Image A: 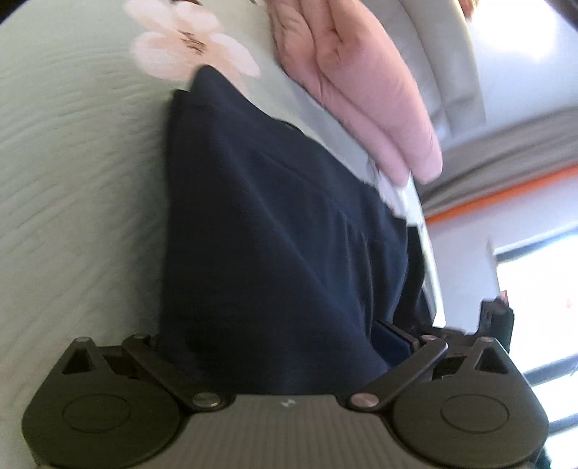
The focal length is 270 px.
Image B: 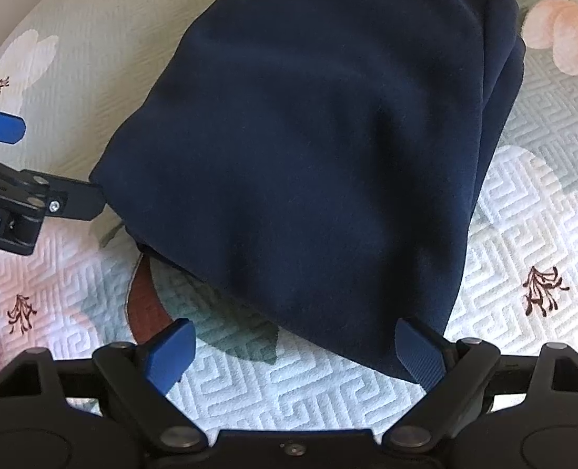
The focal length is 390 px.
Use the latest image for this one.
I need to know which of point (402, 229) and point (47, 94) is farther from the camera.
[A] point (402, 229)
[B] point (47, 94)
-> B
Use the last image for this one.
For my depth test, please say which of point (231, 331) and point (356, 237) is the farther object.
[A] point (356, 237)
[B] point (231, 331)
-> B
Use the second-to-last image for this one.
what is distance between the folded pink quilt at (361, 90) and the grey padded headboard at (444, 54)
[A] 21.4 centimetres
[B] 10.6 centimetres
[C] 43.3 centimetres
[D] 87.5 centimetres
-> D
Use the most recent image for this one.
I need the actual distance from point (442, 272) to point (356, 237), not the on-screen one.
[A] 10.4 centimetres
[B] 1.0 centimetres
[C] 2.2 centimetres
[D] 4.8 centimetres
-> D
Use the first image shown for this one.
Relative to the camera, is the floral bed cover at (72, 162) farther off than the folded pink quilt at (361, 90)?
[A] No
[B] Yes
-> A
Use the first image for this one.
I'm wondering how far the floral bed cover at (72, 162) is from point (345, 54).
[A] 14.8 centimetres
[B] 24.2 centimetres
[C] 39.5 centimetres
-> C
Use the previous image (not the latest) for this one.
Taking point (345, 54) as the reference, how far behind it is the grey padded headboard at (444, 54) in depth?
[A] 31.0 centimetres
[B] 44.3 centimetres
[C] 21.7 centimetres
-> B
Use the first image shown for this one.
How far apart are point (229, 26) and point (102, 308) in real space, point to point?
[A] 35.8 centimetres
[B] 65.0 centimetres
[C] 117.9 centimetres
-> A
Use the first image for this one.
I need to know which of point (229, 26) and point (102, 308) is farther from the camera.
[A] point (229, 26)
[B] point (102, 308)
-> A
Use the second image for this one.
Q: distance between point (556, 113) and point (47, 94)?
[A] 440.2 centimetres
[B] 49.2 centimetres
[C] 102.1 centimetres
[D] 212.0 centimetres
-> B
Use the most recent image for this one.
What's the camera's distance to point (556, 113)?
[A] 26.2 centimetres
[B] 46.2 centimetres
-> A
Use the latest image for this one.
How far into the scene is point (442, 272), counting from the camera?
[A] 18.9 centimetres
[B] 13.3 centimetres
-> A
